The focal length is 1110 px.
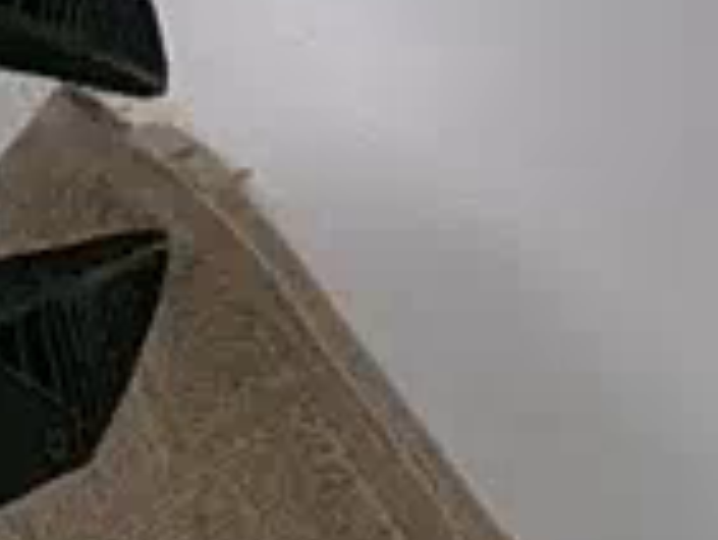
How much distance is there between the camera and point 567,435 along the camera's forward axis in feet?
0.81

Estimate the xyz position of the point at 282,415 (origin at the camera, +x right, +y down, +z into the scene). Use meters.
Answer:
(-0.014, 0.030, 0.238)

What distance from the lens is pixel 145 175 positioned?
0.24m

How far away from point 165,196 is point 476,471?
0.09m

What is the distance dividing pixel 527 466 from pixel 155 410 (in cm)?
7.9

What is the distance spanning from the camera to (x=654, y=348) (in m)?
0.26

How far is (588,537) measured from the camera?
23.9 cm

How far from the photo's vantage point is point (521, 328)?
0.845 ft

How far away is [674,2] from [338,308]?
14.3 cm

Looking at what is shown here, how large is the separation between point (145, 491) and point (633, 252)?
0.416 ft

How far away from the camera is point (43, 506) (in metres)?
0.22

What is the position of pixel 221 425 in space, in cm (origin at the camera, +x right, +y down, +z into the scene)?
(-2.6, 3.1, 23.5)

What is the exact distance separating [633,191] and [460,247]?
2.02 inches

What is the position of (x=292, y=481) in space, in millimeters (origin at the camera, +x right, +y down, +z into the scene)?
(-12, 42, 232)

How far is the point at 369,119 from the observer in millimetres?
276

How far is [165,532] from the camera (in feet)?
0.73

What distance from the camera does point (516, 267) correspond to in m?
0.27

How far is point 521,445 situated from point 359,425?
37 mm
